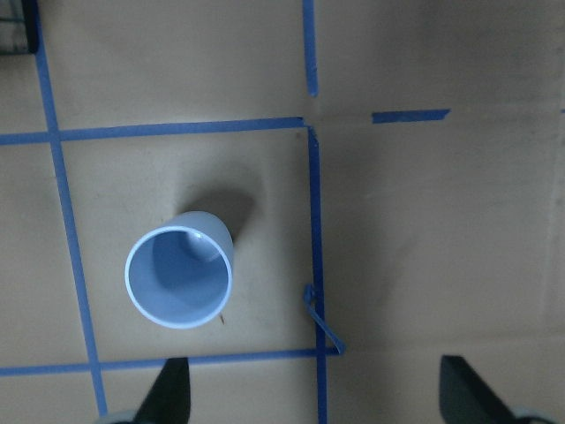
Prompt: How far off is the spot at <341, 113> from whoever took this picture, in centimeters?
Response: 38.0

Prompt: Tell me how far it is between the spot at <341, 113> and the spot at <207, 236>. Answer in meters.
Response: 0.172

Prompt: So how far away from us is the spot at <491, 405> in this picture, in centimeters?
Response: 11.1

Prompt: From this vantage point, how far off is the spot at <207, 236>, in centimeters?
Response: 30.8

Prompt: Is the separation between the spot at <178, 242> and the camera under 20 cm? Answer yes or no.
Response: no

